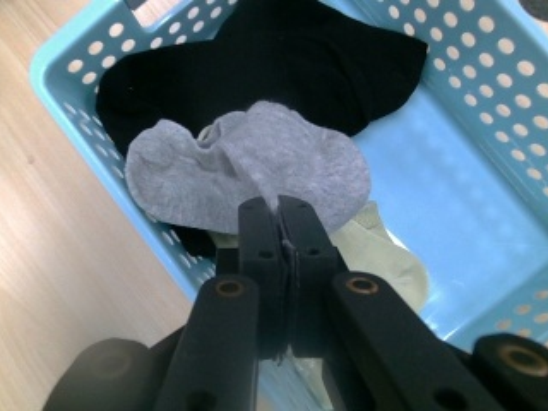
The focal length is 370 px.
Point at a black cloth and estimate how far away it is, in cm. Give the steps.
Location: (291, 55)
Edge pixels: (99, 85), (425, 56)
Apparent span = √((425 − 99)² + (85 − 56)²) = 327 px
Physical span ≈ 20.7 cm
Distance = focal length × physical span / apparent span = 370 × 20.7 / 327 = 23.4 cm
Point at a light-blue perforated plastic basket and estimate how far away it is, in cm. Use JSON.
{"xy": [485, 154], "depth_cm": 25.2}
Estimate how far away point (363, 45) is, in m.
0.25
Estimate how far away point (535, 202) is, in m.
0.24
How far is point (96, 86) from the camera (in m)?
0.23
